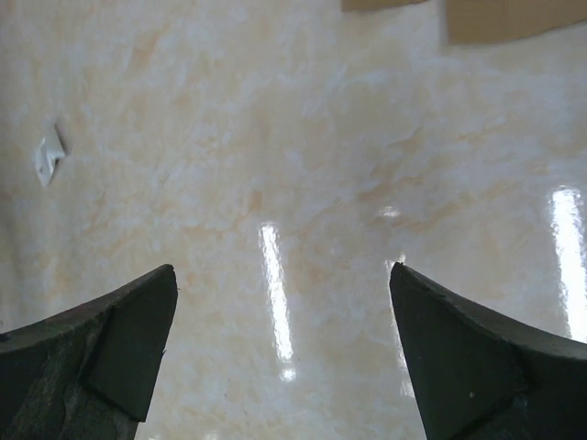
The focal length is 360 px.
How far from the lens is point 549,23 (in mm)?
220

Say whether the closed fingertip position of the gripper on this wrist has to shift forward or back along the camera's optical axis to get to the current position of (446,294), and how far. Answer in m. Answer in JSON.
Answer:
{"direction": "back", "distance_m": 0.040}

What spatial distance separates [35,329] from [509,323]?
0.114 metres

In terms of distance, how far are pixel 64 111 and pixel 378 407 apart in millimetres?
478

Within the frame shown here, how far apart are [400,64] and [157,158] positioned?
0.253m

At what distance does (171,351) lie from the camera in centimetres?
38.6

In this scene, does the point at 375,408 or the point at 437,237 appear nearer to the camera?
the point at 437,237

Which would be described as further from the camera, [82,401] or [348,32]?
[348,32]

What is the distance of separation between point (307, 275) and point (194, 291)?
0.129 metres

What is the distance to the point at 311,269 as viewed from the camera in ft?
1.002

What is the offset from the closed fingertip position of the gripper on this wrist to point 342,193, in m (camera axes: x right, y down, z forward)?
(0.043, -0.043, 0.139)

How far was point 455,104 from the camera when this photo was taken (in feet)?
0.813

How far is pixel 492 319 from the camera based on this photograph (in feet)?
0.300

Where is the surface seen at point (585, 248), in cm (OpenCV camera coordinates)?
(18.2, 1.6, 22.1)

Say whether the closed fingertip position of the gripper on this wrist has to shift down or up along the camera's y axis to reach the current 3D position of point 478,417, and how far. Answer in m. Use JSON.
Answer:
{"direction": "down", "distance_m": 0.024}

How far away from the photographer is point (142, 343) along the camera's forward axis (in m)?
0.112

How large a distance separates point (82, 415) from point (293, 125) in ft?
0.856

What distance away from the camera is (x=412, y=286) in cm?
12.4

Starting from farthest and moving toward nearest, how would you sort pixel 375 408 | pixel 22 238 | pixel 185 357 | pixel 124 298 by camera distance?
pixel 22 238, pixel 185 357, pixel 375 408, pixel 124 298

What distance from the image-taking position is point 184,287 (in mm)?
370

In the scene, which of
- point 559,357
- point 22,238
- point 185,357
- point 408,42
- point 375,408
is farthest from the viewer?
point 22,238

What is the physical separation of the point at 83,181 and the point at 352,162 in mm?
337

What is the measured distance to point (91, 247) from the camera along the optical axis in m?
0.434

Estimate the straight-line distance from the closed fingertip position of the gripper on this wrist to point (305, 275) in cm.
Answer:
16.2

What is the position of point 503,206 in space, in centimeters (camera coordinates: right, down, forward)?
(14.1, -1.1, 23.9)

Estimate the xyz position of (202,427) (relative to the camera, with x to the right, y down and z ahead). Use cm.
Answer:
(-9.6, 21.5, 37.4)
